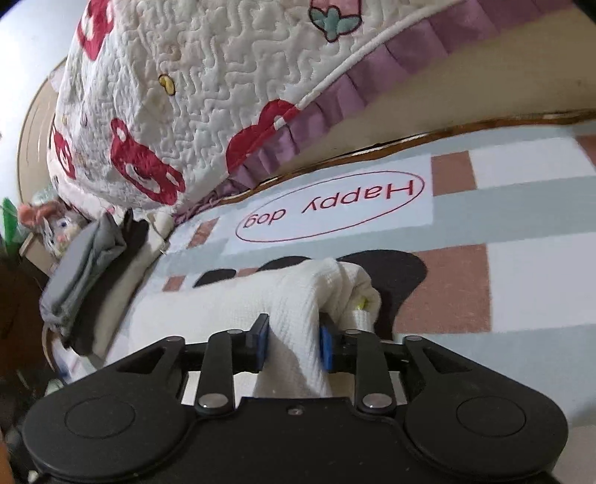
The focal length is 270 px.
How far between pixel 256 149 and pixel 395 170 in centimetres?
22.3

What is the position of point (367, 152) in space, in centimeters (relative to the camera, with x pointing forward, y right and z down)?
(34.2, 9.6, -13.8)

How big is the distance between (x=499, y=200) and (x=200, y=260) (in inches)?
16.08

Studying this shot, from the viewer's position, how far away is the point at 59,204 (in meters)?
0.779

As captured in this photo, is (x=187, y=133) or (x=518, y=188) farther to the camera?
(x=187, y=133)

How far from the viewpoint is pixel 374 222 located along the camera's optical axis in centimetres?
25.8

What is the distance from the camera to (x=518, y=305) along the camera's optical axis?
0.437 ft

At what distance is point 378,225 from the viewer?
0.831 feet

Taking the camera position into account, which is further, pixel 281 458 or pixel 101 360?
pixel 101 360

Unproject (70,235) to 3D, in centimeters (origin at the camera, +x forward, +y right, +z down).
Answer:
(75.6, -80.8, -7.5)

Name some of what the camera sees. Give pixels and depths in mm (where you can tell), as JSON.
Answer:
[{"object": "checked blanket", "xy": [522, 268], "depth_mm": 144}, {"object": "quilted bear-print cover", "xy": [209, 93], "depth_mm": 343}, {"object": "cream knit garment", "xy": [224, 302]}]

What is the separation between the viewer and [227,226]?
0.449 meters

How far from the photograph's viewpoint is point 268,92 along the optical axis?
0.321 meters

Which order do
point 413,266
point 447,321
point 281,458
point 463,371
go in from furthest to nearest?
point 413,266 > point 447,321 > point 463,371 > point 281,458

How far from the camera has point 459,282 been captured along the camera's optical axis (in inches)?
6.76

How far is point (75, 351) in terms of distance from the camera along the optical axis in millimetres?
401

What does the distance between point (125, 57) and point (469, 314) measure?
1.858 feet

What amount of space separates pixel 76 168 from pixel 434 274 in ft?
3.331
